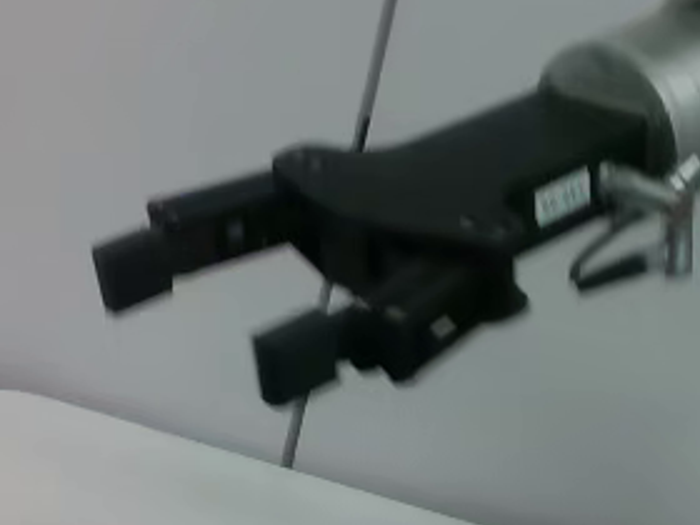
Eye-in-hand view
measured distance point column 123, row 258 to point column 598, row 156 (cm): 14.4
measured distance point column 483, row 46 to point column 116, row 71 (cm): 20.8
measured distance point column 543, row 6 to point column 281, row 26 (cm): 14.4
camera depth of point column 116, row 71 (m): 0.870
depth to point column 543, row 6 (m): 0.807
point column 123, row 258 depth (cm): 46.0
